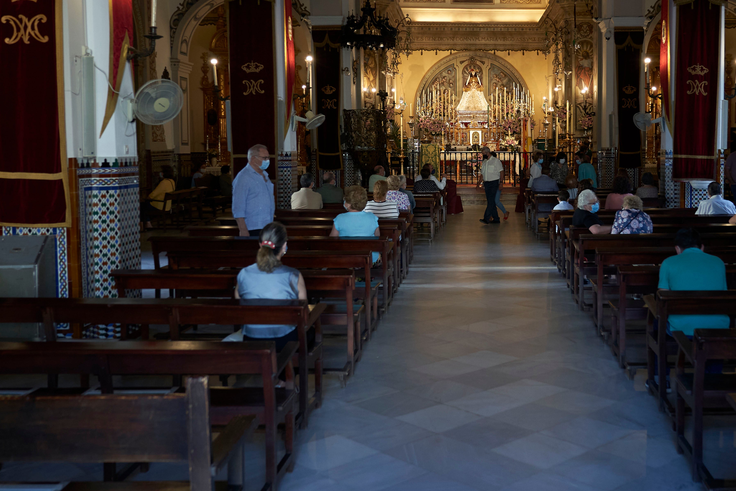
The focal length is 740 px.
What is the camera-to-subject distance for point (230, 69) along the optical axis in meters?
9.65

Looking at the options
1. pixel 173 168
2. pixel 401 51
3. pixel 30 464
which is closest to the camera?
pixel 30 464

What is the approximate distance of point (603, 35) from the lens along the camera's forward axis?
14.5 meters

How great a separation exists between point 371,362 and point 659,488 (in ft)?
7.98

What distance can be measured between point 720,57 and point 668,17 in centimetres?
88

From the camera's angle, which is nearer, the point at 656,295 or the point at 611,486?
the point at 611,486

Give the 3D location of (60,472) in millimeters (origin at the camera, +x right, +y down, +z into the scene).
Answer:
(-1396, 1034, 3736)

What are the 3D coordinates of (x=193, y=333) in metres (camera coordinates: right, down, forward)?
(-1.32, 0.66, 6.03)

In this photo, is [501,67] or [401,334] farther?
[501,67]

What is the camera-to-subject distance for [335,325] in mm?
5598

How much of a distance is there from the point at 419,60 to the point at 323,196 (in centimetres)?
1739

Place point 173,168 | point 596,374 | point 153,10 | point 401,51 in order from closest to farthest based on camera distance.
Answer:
point 596,374, point 153,10, point 173,168, point 401,51

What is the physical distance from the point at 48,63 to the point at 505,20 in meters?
23.2

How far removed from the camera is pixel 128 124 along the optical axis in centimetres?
604

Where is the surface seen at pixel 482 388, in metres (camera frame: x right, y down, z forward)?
(0.71, 0.87, 4.57)

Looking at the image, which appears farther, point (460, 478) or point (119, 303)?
point (119, 303)

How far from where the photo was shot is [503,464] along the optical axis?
3.50 meters

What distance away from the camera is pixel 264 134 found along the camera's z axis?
977cm

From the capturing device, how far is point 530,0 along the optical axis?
1033 inches

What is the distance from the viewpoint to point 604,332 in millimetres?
5674

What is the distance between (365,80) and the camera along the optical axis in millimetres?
17166

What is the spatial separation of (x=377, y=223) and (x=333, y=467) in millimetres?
3720

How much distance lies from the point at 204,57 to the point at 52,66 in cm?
1533
